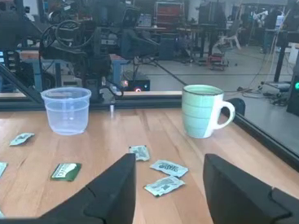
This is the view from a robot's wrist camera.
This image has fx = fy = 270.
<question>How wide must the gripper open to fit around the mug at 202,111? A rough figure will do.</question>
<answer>4 inches</answer>
